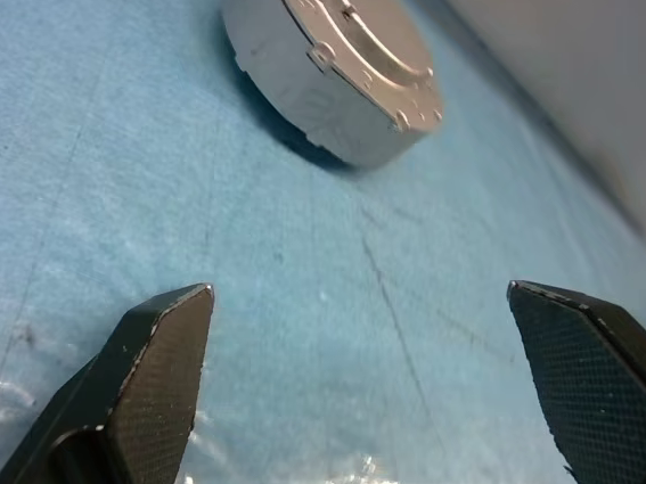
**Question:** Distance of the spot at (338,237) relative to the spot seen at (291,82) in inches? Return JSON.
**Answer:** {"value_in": 2.3}

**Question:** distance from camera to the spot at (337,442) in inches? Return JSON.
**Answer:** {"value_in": 5.1}

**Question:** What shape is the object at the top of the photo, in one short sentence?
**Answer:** It is roughly round, like a short, thick disc.

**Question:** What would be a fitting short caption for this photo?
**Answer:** Metal part on a blue surface

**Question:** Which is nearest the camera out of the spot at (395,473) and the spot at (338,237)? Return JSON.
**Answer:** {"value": "spot at (395,473)"}

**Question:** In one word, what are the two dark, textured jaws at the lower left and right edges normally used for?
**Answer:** Gripping

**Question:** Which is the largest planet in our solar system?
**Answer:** Jupiter

